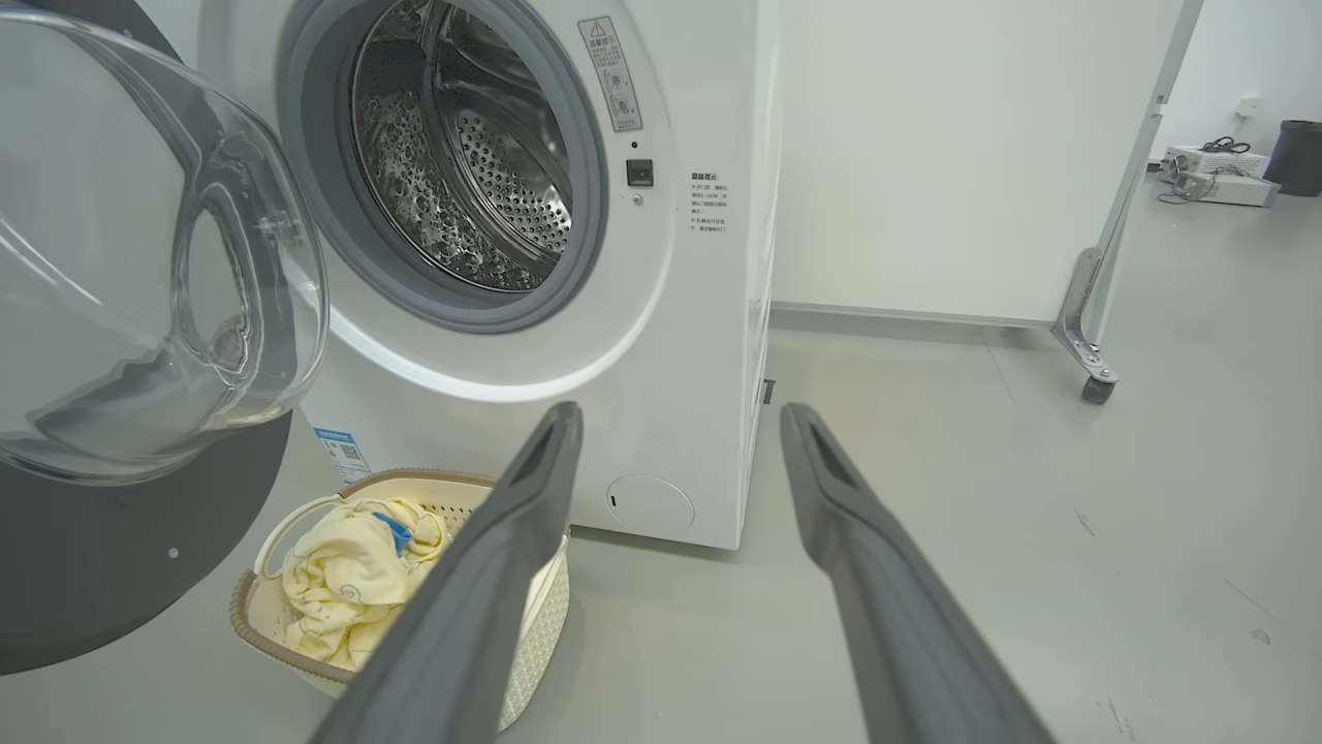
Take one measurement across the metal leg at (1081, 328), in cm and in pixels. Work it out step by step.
Actual size ≈ 25.7 cm
Edge pixels: (1075, 266), (1090, 401)
Size in the image = √((1090 - 1075)² + (401 - 266)²) = 136 px
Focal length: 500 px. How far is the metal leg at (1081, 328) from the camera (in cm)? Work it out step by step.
Depth = focal length · actual size / size in the image = 500 · 25.7 / 136 = 94.5 cm
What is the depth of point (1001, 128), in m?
0.821
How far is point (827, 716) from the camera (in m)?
0.491
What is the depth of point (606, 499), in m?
0.624
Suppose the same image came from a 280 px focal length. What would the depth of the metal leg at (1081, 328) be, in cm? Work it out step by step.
Depth = focal length · actual size / size in the image = 280 · 25.7 / 136 = 52.9 cm
